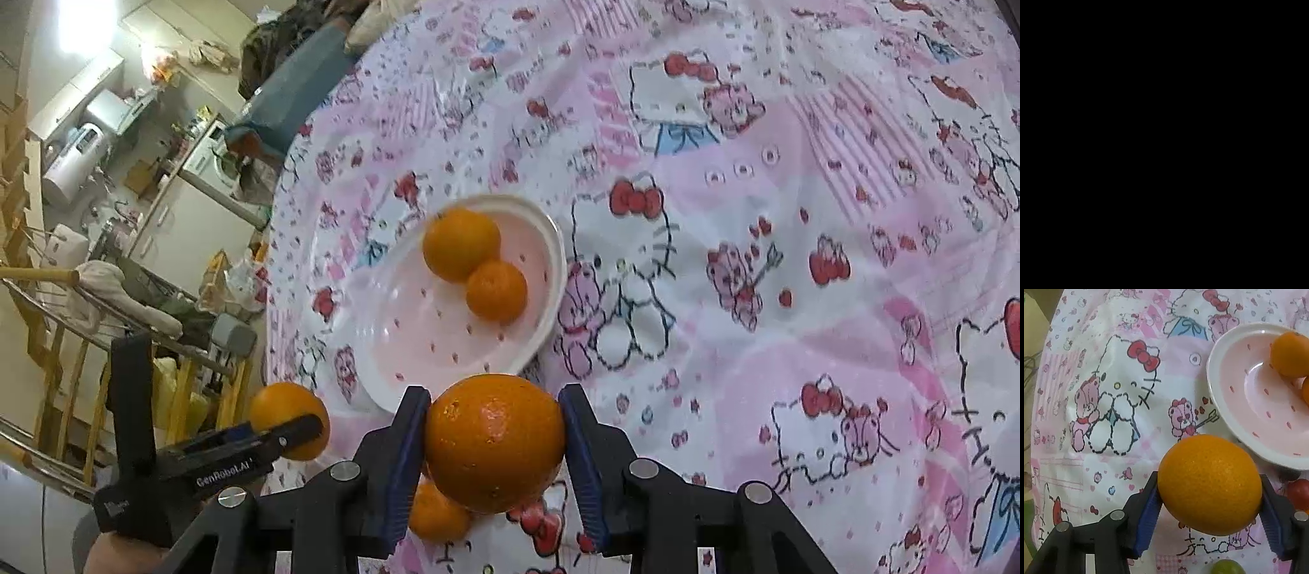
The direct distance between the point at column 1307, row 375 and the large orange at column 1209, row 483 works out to 7.7 inches.
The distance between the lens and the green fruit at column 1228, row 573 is 5.0 inches.
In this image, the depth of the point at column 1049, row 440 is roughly 9.0 inches.
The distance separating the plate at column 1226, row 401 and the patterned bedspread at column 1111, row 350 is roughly 5.6 inches.
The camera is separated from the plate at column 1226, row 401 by 7.4 inches.
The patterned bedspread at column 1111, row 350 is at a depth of 8.2 inches.
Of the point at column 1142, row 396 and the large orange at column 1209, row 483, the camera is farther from the point at column 1142, row 396.
